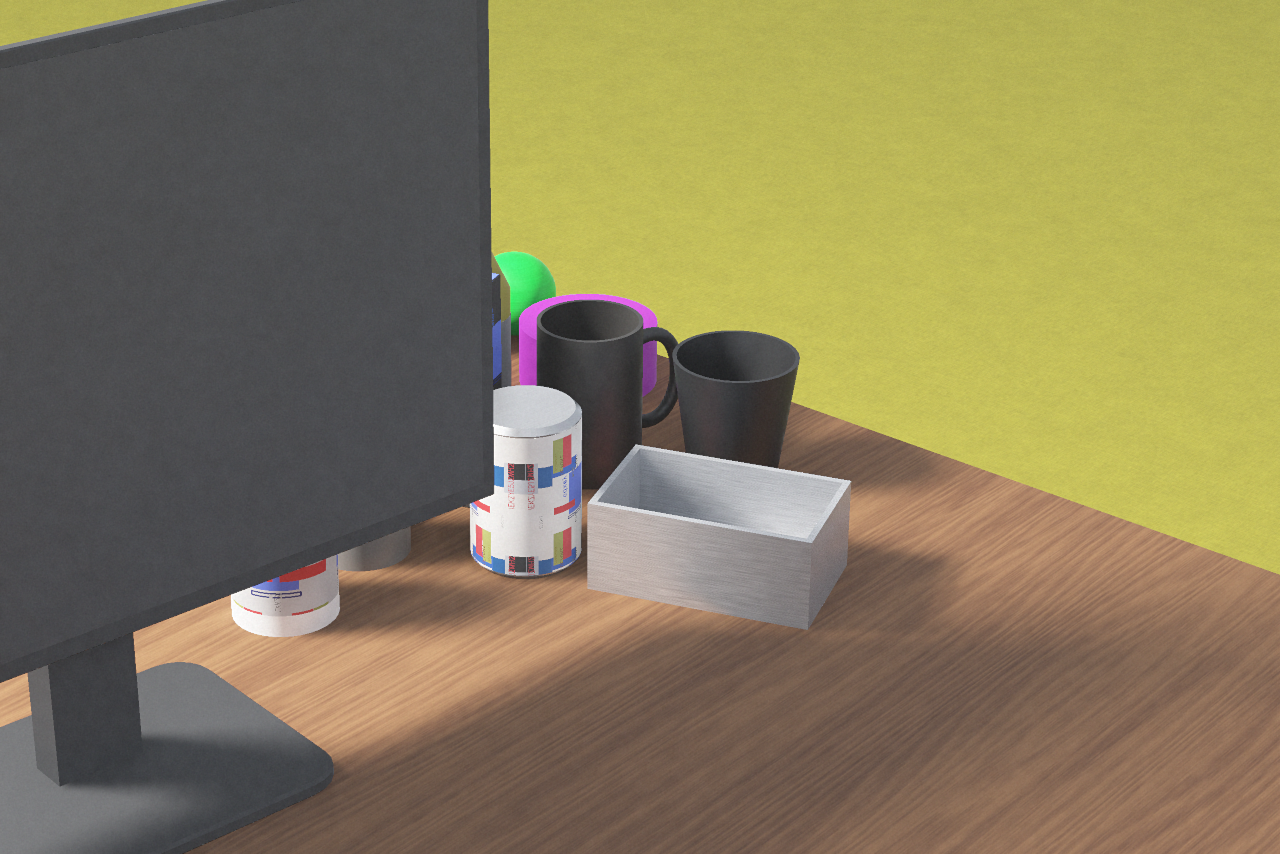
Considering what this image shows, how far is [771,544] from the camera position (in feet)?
5.56

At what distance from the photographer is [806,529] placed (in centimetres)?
178.4

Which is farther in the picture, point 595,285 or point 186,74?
point 595,285

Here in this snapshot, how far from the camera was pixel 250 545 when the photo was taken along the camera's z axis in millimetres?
1546

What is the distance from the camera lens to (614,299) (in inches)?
81.40

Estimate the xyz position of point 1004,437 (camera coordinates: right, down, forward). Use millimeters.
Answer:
(554, 16, 4084)

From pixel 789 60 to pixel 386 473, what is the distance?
4.22 metres

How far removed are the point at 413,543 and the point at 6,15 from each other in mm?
4416

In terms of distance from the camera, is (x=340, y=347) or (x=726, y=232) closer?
(x=340, y=347)

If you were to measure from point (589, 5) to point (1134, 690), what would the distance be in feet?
14.95

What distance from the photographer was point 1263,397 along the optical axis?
4224 millimetres

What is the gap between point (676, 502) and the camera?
1810 mm

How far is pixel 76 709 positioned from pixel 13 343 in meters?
0.24

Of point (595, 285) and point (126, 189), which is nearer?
point (126, 189)

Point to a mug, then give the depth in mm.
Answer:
[601,376], 1848 mm

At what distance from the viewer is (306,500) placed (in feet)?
5.13

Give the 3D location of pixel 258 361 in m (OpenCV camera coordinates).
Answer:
(-0.213, -0.037, 1.504)

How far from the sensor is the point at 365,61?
1.48 metres

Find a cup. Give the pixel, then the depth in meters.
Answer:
(735, 394), 1.832 meters
